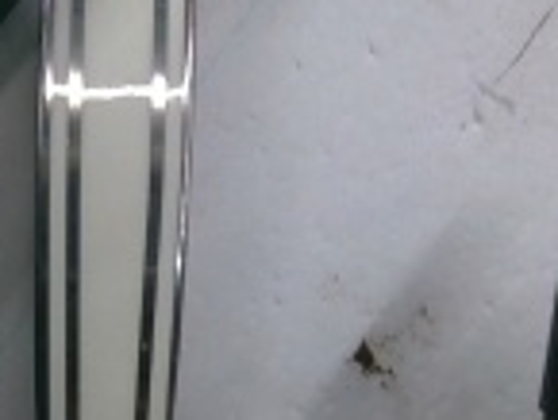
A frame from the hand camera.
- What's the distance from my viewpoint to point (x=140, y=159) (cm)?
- 9.4 cm
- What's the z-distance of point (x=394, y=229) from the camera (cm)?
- 11.5 cm
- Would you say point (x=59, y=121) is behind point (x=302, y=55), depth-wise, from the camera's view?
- no
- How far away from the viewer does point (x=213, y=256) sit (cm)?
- 10.9 cm
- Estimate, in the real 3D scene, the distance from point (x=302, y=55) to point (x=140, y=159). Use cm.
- 3.3 cm
